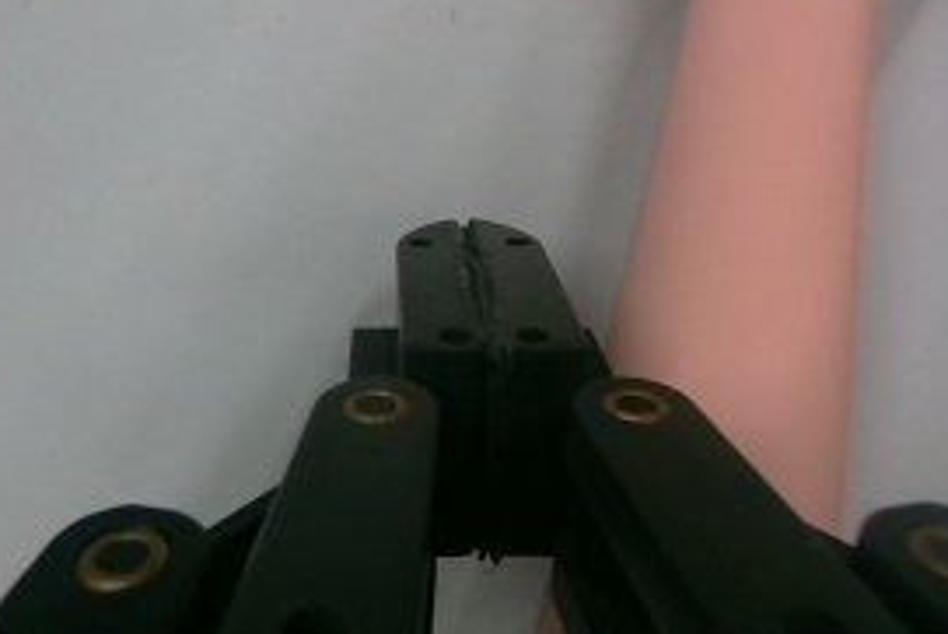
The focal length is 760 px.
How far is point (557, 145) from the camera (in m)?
0.112
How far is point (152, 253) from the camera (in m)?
0.122
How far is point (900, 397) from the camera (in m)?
0.096
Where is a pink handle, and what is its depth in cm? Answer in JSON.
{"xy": [753, 162], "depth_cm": 9.0}
